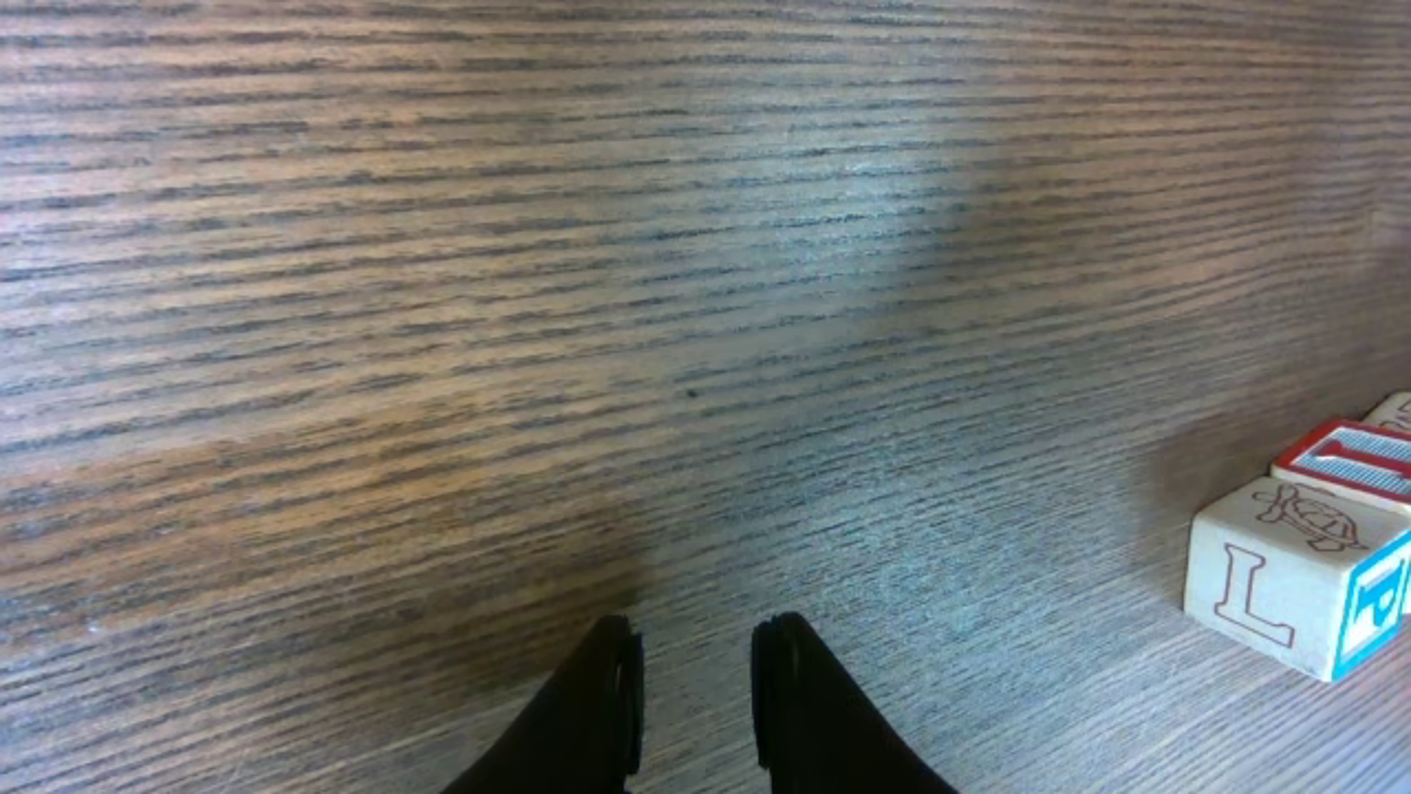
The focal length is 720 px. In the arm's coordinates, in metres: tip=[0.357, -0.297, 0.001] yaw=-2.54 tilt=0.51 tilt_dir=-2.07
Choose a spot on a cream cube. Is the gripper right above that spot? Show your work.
Cream cube: pixel (1301, 554)
Spot straight below the gripper: (662, 608)
Error right in the image ≈ 0.136 m
Error up in the image ≈ -0.010 m (measured parallel to the ground, though from here the point appears above the landing spot)
Image right, in the arm's axes = (cos(yaw), sin(yaw)) = (cos(-2.54), sin(-2.54)) = (-0.824, -0.566)
Image up, in the arm's axes = (-sin(yaw), cos(yaw)) = (0.566, -0.824)
Move = error right * image right + error up * image up = 0.136 * (-0.824, -0.566) + (-0.010) * (0.566, -0.824) = (-0.118, -0.069) m
New position = tip + move = (0.357, -0.297) + (-0.118, -0.069) = (0.239, -0.366) m
Distance to move = sqrt((-0.118)^2 + (-0.069)^2) = 0.137 m
Lined up (within 0.02 m)? 0.137 >= 0.02, so no
